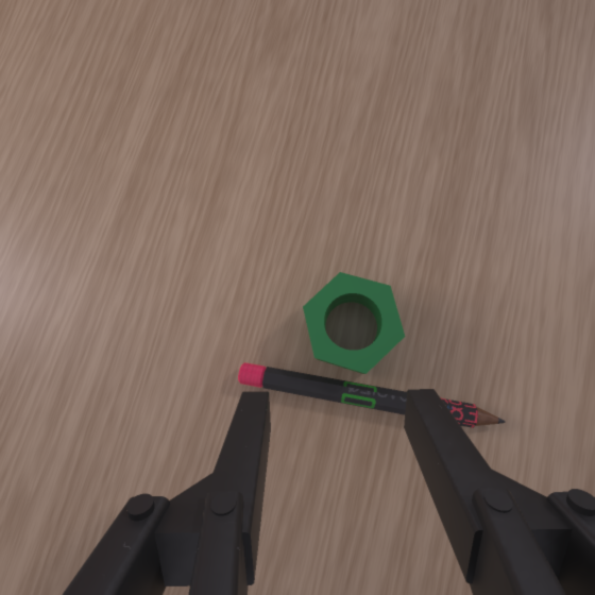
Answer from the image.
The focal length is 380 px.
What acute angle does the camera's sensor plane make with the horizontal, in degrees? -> 13 deg
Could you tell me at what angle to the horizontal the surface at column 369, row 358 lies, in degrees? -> 0 deg
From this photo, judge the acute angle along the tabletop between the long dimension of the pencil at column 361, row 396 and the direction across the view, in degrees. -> 10 deg
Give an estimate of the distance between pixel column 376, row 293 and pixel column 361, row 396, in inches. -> 1.8 inches
